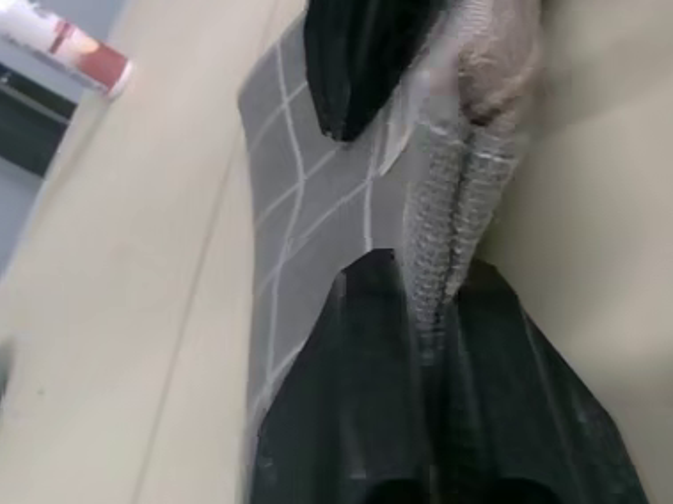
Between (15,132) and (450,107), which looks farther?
(15,132)

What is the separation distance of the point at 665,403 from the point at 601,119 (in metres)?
0.060

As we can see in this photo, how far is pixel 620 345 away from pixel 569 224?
28mm

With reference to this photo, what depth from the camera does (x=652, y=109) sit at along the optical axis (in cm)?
13.0

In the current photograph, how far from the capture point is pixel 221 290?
24.9 cm

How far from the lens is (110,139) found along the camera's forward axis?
0.500 m

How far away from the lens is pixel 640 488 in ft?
0.201

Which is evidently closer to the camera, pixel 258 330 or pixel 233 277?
pixel 258 330

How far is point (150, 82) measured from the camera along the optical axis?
0.486 meters

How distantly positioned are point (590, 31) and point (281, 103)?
0.369ft

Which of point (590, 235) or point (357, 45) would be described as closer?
point (590, 235)

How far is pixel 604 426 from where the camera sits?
66 millimetres

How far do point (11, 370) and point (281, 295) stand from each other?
312 millimetres

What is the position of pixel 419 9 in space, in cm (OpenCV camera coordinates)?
(2.1, -6.0, 17.0)

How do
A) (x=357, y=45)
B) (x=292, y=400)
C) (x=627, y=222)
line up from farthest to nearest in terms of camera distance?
1. (x=357, y=45)
2. (x=627, y=222)
3. (x=292, y=400)

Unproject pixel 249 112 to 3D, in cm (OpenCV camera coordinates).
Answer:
(-3.2, -5.2, 26.2)

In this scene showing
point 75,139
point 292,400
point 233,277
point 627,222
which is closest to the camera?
point 292,400

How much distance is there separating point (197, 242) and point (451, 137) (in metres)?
0.223

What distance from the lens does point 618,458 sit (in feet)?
0.208

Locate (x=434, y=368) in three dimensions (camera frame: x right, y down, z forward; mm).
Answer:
(10, 12, 76)

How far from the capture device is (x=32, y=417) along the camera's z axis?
352mm

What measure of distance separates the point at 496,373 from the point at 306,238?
11.4 centimetres

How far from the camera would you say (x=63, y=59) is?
0.538 metres
